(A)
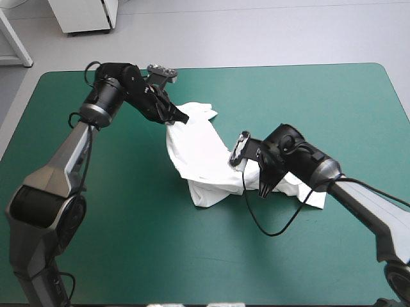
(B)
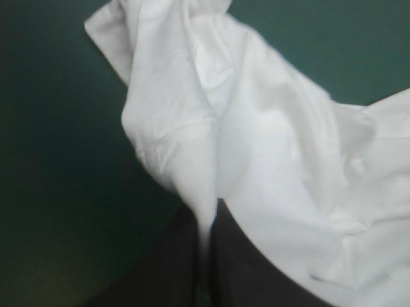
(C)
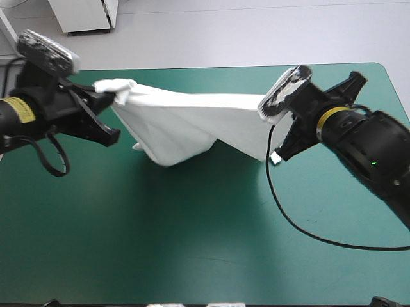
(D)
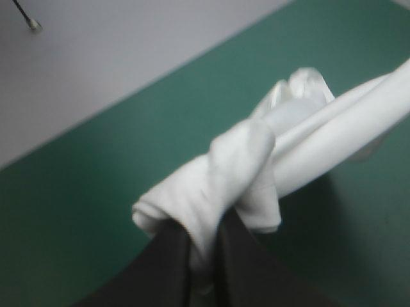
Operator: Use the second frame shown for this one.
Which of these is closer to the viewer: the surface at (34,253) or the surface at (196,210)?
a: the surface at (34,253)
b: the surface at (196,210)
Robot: b
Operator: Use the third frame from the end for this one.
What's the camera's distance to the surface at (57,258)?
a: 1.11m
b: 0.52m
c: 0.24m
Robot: c
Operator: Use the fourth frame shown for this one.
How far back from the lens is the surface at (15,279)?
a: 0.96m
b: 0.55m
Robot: b
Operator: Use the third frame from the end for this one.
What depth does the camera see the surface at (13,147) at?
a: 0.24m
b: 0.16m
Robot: a
